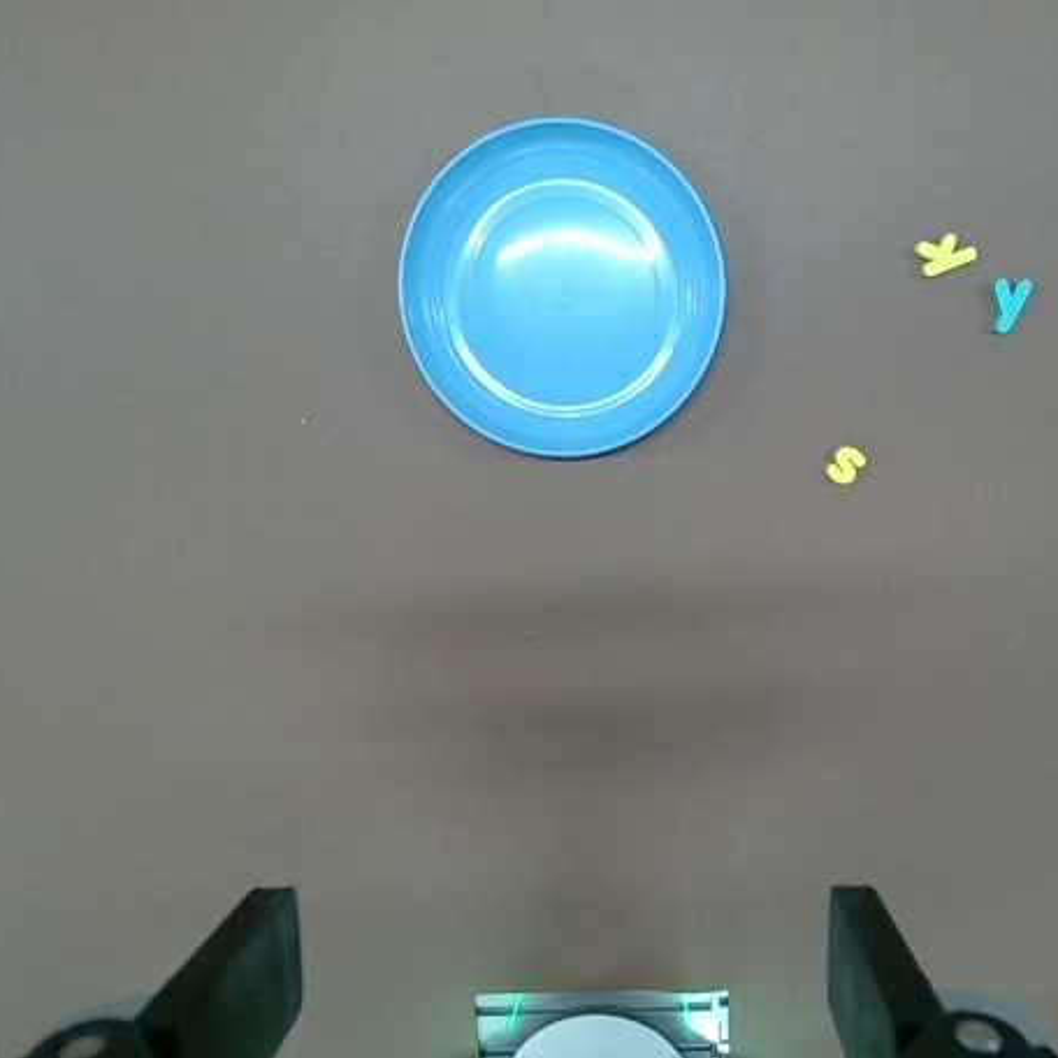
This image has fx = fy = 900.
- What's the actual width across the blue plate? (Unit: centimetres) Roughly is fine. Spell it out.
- Twenty centimetres
